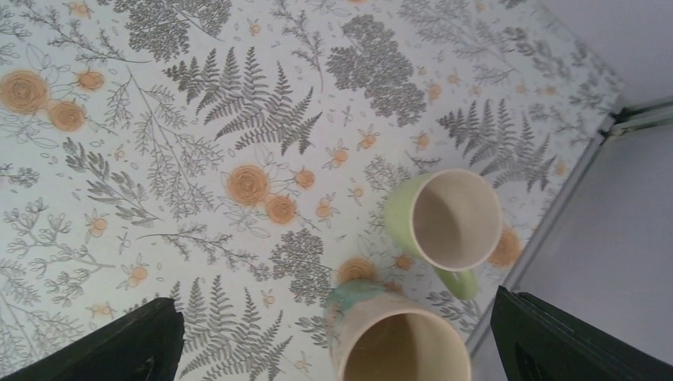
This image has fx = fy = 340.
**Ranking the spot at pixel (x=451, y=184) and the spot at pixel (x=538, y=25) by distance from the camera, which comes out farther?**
the spot at pixel (x=538, y=25)

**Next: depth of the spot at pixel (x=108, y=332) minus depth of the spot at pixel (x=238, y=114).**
roughly -27.0 cm

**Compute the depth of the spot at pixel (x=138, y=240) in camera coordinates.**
roughly 31.9 cm

